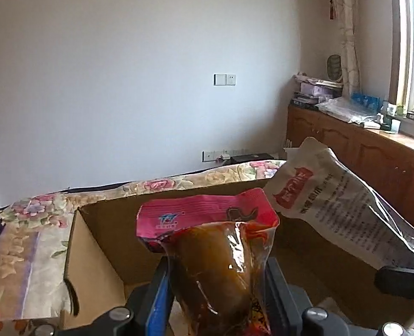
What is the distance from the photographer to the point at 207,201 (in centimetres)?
15.4

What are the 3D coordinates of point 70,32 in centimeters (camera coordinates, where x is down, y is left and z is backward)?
(-92.8, 90.9, -138.5)

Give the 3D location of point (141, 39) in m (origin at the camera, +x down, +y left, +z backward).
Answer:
(-0.880, 0.449, -1.579)

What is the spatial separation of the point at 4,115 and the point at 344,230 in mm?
2025

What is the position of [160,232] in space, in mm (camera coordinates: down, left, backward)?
(34, 25, -134)

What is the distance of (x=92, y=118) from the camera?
1.667 m

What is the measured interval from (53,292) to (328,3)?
2.702 m

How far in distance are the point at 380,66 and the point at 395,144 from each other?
75.4cm

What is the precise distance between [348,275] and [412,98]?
6.147ft

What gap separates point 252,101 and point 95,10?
4.470ft

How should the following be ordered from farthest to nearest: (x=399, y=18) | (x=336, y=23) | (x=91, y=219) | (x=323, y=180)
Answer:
(x=336, y=23)
(x=399, y=18)
(x=91, y=219)
(x=323, y=180)

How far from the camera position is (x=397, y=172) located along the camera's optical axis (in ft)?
3.850

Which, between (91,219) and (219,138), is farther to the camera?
(219,138)

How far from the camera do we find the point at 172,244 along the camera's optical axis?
111mm

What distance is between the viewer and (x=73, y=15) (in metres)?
1.345

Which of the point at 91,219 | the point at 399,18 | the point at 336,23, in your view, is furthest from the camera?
the point at 336,23

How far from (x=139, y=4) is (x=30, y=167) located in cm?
137.6

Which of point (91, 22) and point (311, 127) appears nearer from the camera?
point (91, 22)

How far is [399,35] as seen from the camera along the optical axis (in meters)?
1.276

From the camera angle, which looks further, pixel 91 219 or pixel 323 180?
pixel 91 219

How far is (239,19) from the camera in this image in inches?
67.76

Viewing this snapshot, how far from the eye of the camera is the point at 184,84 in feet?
5.888

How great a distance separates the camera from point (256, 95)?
1994 mm
